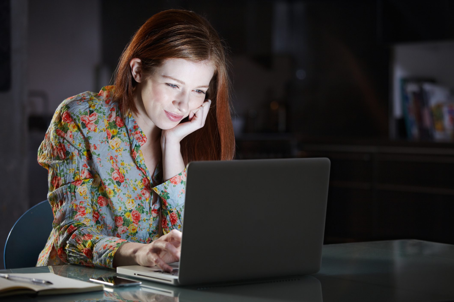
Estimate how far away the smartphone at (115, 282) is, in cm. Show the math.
Opposite edges: (90, 281), (140, 281)
Physical span parallel to the image plane ≈ 10.0 cm
Span in the image = 140 - 90 = 50 px
Focal length ≈ 1280 px
Depth = focal length * physical span / span in the image = 1280 * 10.0 / 50 = 256.0 cm
